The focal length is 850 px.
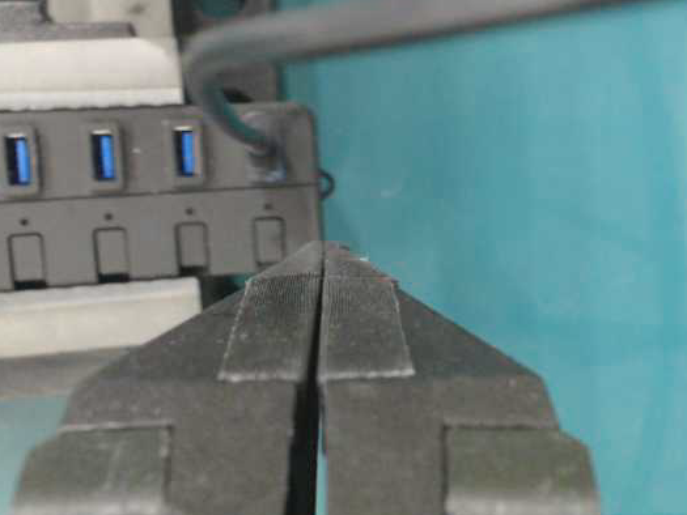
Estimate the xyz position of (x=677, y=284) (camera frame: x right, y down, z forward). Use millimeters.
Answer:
(122, 10, 311)

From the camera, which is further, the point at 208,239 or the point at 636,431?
the point at 636,431

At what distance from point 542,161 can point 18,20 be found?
0.18m

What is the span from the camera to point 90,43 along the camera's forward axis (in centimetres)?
21.9

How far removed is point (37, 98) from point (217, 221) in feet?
0.18

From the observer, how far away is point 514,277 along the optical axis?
30.0 centimetres

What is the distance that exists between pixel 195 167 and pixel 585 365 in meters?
0.16

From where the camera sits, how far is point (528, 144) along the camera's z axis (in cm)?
29.9

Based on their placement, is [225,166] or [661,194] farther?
[661,194]

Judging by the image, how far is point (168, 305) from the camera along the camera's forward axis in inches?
8.82

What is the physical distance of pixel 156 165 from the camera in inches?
8.76

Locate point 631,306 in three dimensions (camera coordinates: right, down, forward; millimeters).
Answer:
(104, 18, 309)

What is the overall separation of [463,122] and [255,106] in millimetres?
93

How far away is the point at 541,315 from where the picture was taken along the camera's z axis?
30.3 cm

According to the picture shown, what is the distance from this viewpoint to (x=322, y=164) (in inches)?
11.28

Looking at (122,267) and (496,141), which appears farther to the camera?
(496,141)

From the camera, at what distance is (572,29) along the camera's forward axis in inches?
11.79

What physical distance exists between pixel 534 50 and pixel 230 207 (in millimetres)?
133

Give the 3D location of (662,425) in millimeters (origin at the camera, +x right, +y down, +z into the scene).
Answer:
(118, 62, 313)

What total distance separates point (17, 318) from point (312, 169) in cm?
8.6

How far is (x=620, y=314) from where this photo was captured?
30.8cm
